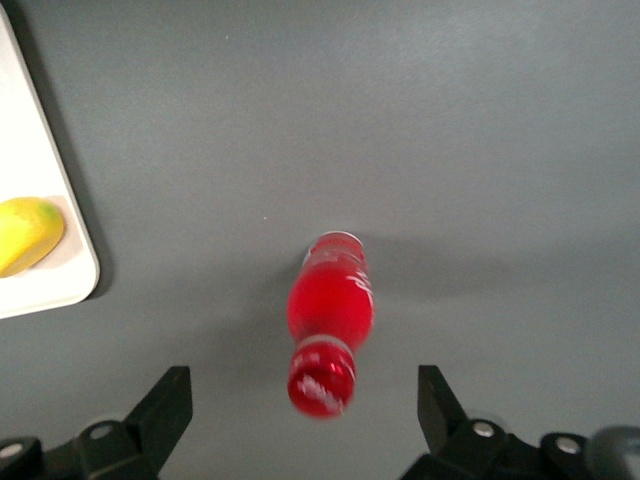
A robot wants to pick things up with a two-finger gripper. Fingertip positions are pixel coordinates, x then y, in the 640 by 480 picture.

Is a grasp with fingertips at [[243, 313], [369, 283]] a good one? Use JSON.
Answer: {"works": false, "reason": "slips"}

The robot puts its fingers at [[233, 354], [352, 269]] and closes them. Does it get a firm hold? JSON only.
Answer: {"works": false, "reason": "slips"}

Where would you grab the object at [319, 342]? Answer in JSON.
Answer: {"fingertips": [[270, 349], [376, 355]]}

